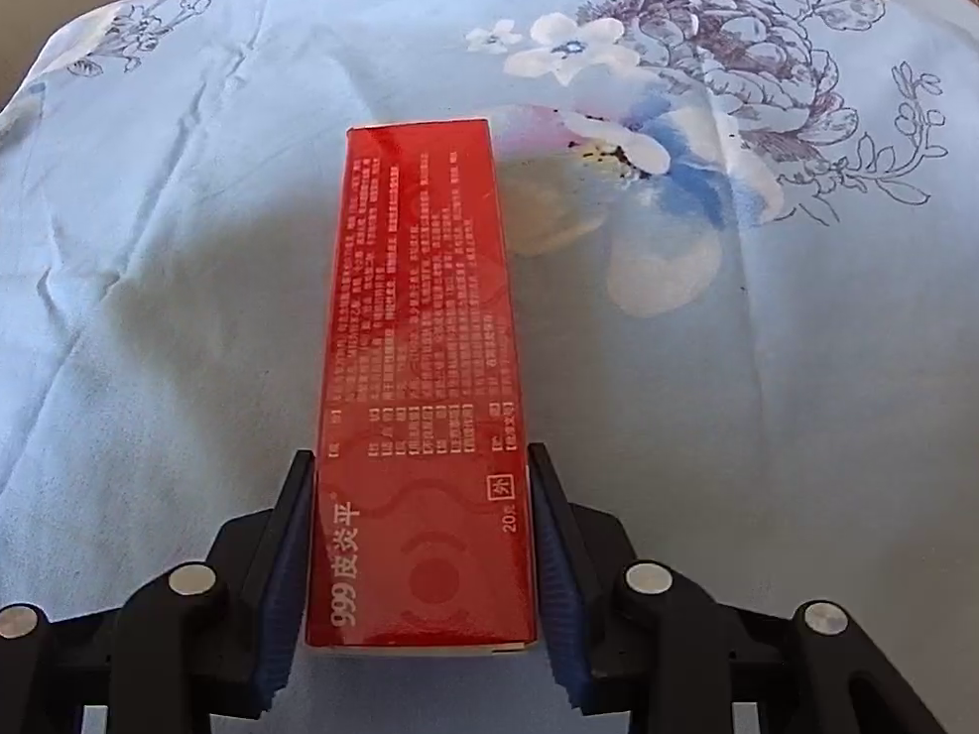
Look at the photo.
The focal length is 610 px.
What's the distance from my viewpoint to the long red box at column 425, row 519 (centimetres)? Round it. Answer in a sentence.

Along the camera's viewing axis, the long red box at column 425, row 519 is 10cm out.

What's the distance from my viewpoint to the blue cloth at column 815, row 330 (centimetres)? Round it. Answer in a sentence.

Along the camera's viewing axis, the blue cloth at column 815, row 330 is 14cm out.

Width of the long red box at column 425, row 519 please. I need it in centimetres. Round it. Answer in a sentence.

The breadth of the long red box at column 425, row 519 is about 4cm.

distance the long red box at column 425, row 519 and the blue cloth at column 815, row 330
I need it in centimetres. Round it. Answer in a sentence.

The actual distance between the long red box at column 425, row 519 and the blue cloth at column 815, row 330 is close to 11cm.

